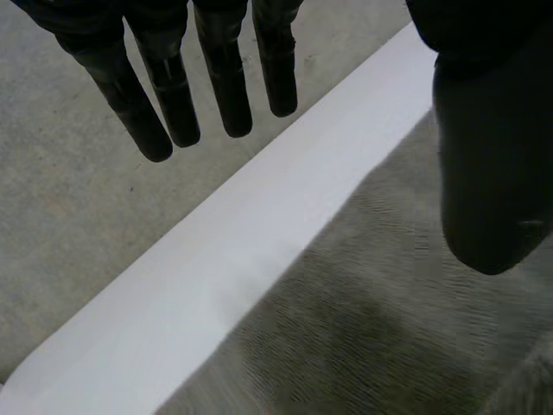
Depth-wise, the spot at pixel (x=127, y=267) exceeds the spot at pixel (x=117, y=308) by ten centimetres.
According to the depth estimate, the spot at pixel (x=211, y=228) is fifty-three centimetres from the camera.
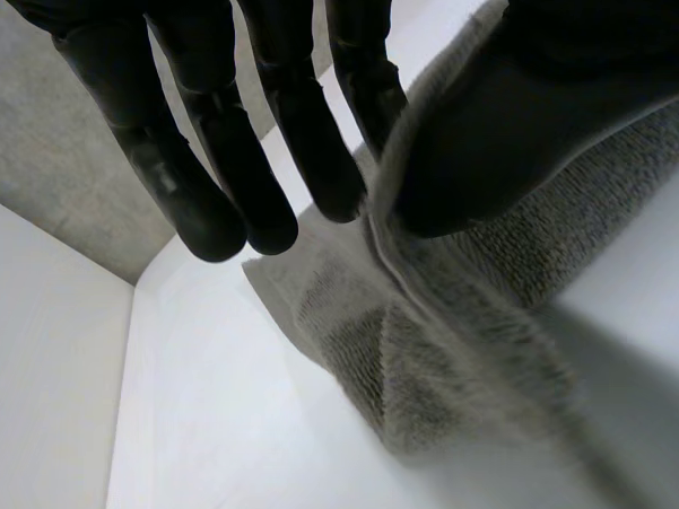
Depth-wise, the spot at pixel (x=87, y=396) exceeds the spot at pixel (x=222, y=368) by ten centimetres.
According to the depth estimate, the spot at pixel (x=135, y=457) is thirty-nine centimetres from the camera.
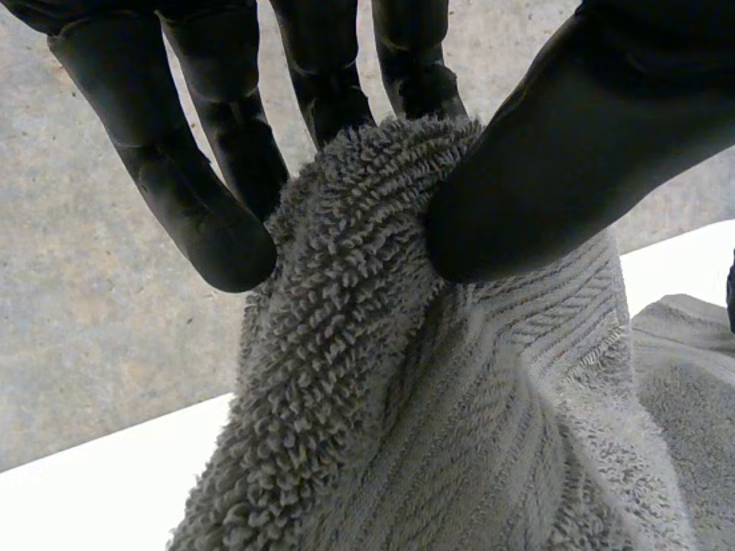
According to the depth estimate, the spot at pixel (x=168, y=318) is sixty-three centimetres from the camera.
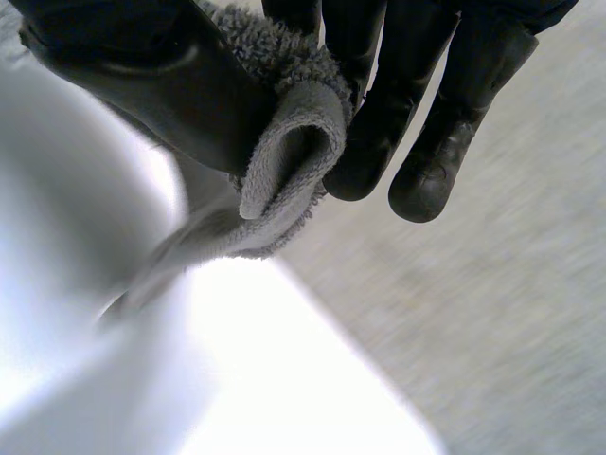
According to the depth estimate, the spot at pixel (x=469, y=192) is fifty-six centimetres from the camera.
